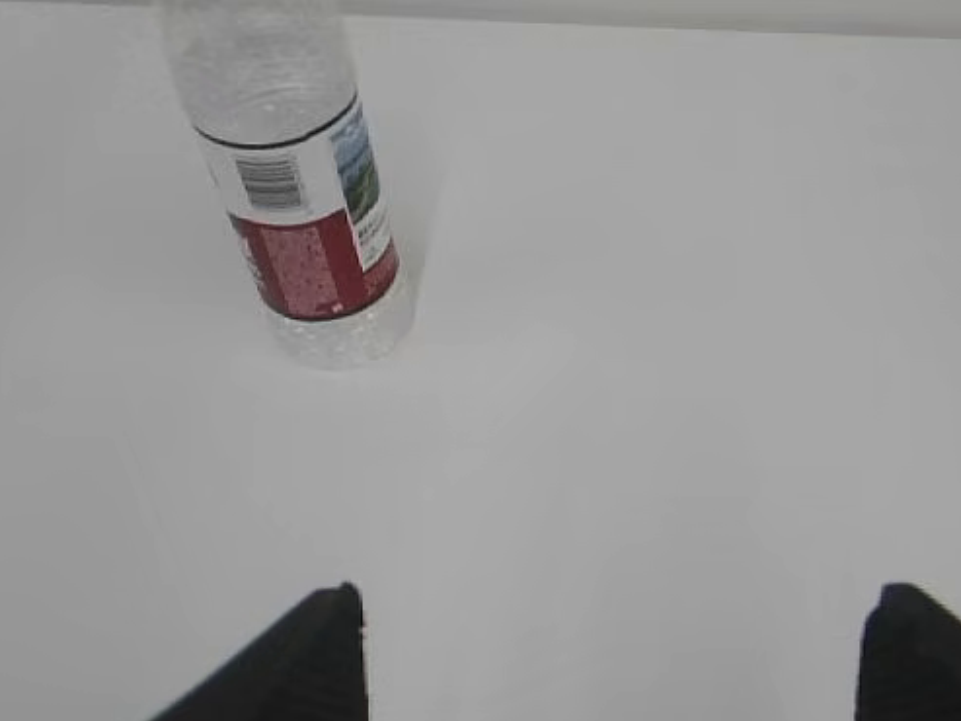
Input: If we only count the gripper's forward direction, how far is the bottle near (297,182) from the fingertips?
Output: Roughly 0.268 metres
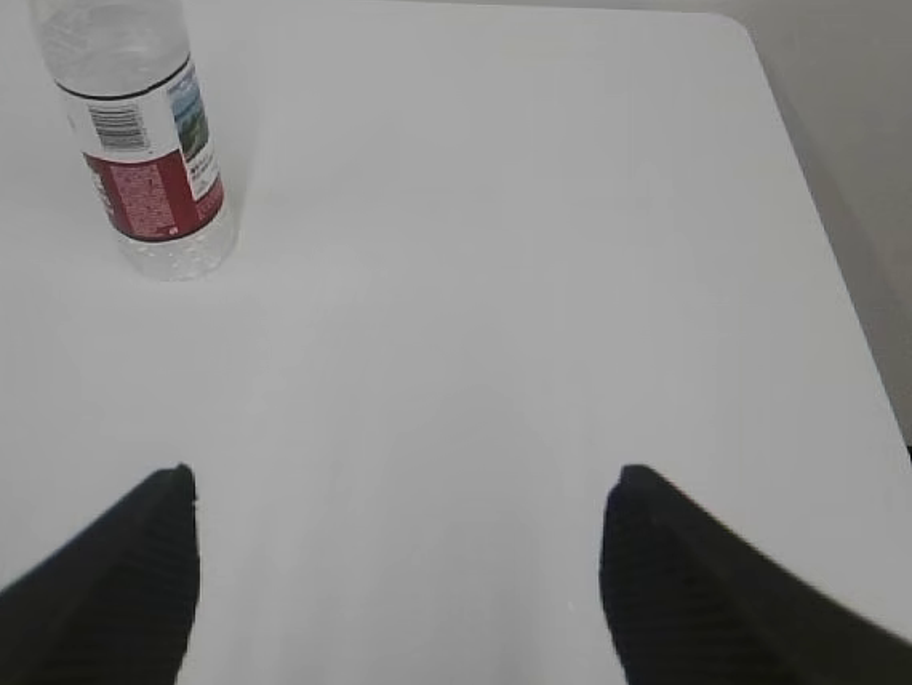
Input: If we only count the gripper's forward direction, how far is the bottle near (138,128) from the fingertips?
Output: Roughly 0.267 metres
